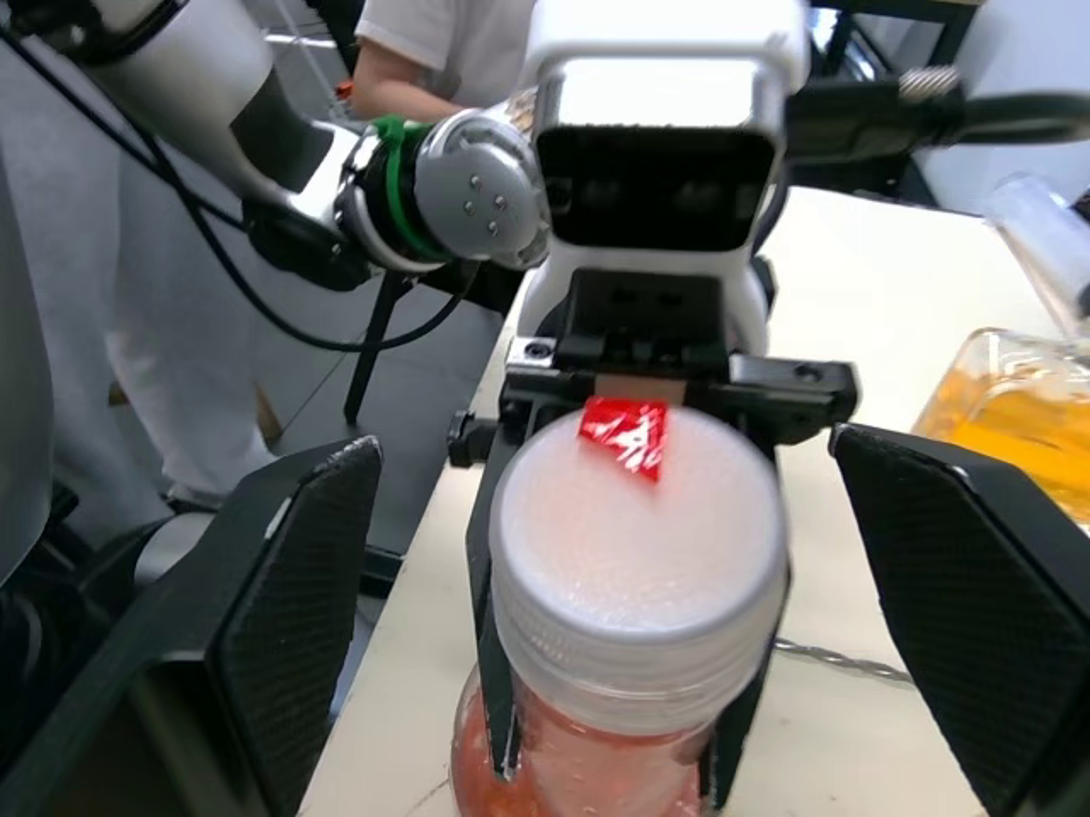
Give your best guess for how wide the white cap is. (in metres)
Somewhere near 0.035 meters.
